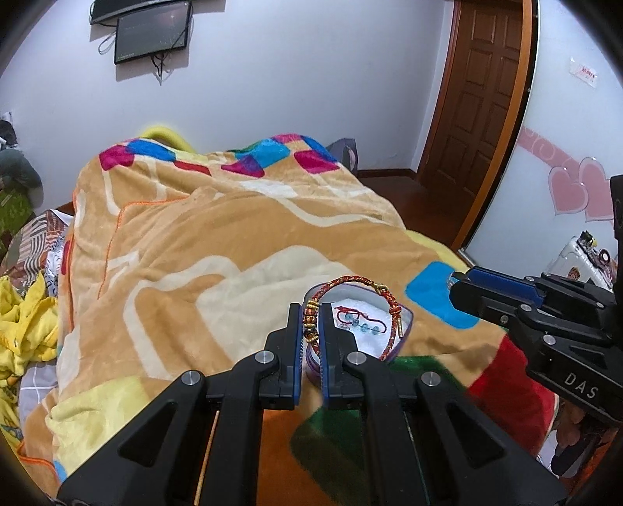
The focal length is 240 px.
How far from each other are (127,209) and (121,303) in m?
0.276

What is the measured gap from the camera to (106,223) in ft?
1.132

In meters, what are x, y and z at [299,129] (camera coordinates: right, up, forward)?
(-0.083, 0.783, 1.406)

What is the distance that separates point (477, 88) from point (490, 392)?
200.1 cm

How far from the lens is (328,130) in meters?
1.499

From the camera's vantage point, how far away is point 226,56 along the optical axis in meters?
0.895

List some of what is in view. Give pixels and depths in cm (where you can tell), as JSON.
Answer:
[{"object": "red beaded bracelet", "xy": [360, 319]}, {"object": "purple heart-shaped jewelry box", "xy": [367, 342], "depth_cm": 19.0}, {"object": "wooden door", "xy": [483, 105], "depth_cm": 117.8}]

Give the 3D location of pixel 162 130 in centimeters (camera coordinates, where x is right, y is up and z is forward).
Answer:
(-80.7, 65.3, 99.1)

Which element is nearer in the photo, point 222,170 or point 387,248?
point 387,248

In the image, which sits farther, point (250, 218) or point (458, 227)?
point (458, 227)

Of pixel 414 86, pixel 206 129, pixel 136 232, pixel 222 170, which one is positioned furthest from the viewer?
pixel 414 86

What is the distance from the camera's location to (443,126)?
159.6 cm

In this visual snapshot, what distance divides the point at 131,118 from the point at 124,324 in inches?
51.47

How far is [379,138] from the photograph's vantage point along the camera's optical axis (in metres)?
1.718

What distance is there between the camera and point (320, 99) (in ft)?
4.300

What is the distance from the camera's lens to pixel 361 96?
55.04 inches

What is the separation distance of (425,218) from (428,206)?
0.758ft

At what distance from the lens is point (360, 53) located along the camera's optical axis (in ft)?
3.780
